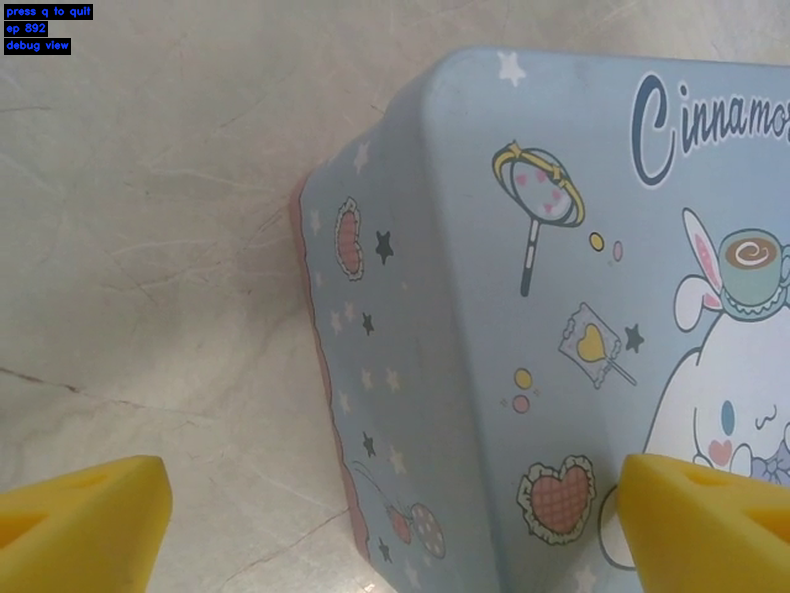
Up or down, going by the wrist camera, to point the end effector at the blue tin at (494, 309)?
up
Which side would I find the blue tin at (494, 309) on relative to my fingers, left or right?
right
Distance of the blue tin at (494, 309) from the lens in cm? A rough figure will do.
8
